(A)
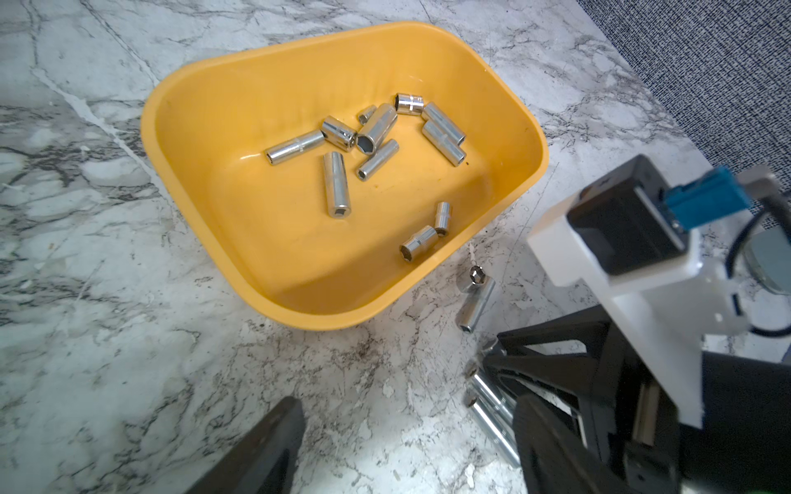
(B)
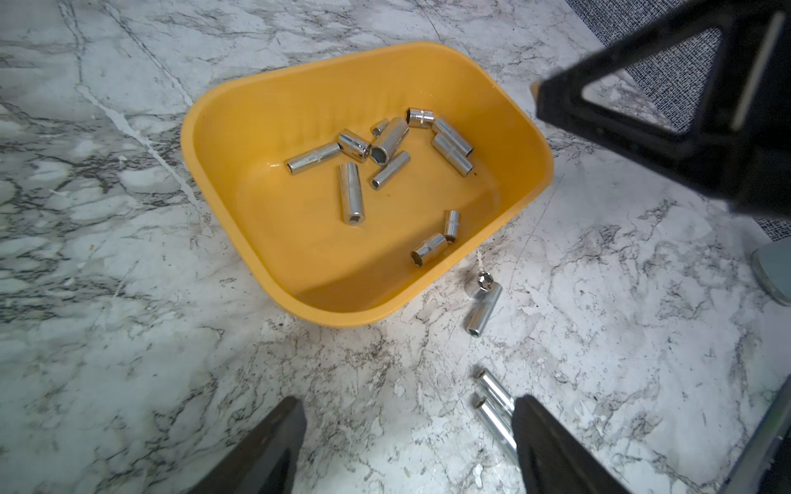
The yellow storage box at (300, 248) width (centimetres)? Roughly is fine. It's about 16 cm across.
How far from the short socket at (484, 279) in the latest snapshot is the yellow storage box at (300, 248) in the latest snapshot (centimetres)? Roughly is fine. 14 cm or so.
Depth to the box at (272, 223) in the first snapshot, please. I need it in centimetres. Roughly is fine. Around 19 cm.
